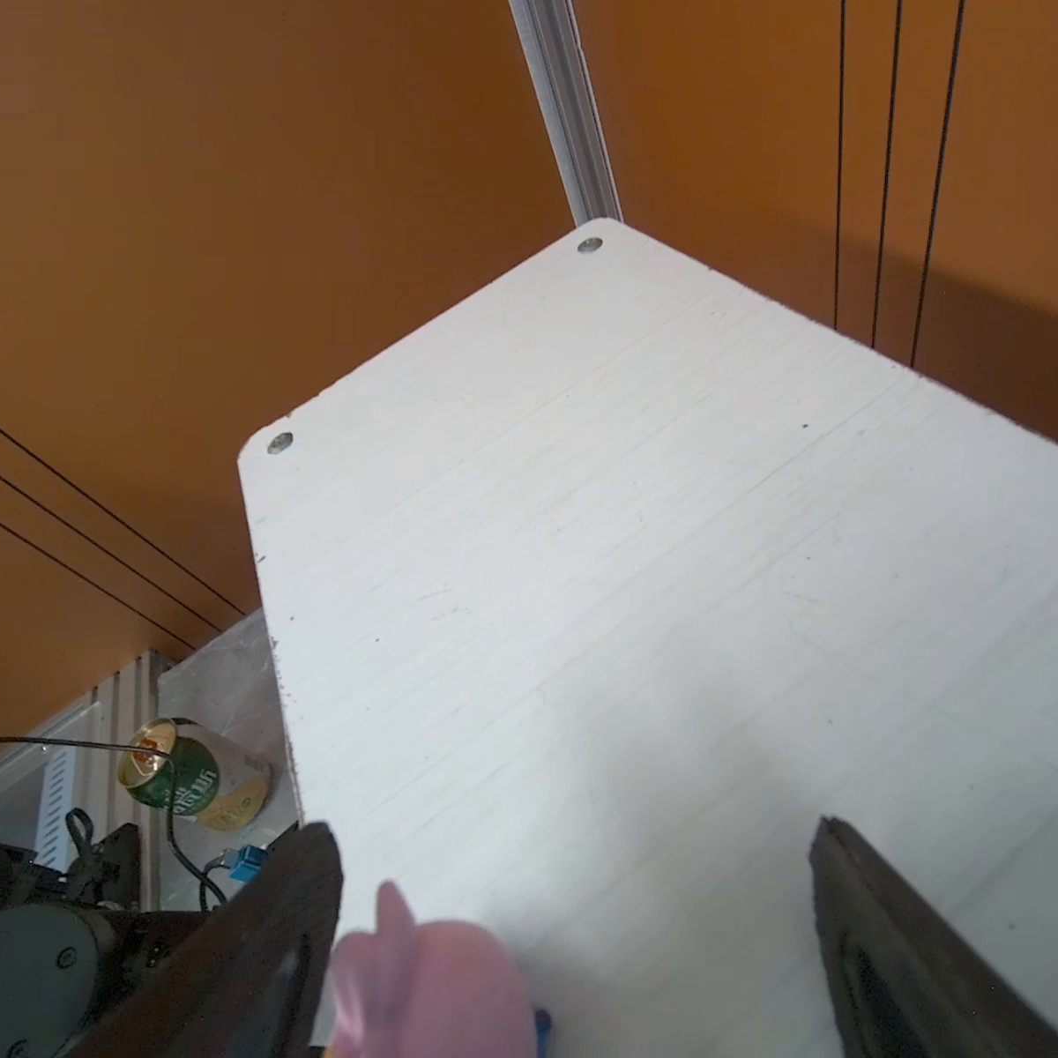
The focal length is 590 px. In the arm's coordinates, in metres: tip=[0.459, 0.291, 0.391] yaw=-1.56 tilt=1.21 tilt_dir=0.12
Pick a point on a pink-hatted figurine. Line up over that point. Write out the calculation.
Pink-hatted figurine: pixel (430, 994)
Where the gripper would land: (617, 894)
Offset right in the picture ≈ -0.016 m
Offset up in the picture ≈ -0.017 m
Picture right, in the arm's axes = (cos(yaw), sin(yaw)) = (cos(-1.56), sin(-1.56)) = (0.011, -1.000)
Picture up, in the arm's axes = (-sin(yaw), cos(yaw)) = (1.000, 0.011)
Move = offset right · picture right + offset up · picture up = -0.016 · (0.011, -1.000) + (-0.017) · (1.000, 0.011) = (-0.017, 0.016) m
Goal = tip + move = (0.459, 0.291) + (-0.017, 0.016) = (0.442, 0.307) m
Distance to move = √((-0.017)² + 0.016²) = 0.023 m
Lined up before moving (within 0.02 m)? 0.023 ≥ 0.02, so no
